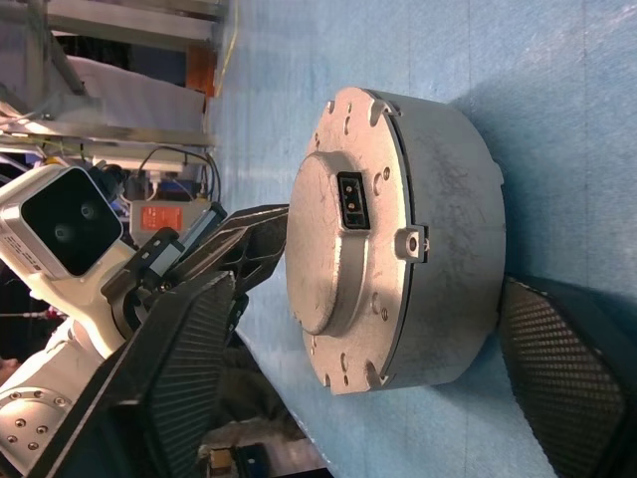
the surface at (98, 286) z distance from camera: 185 mm
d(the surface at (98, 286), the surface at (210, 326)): 128 mm
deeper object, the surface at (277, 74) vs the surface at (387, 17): the surface at (277, 74)
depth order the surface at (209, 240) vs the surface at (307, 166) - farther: the surface at (209, 240)
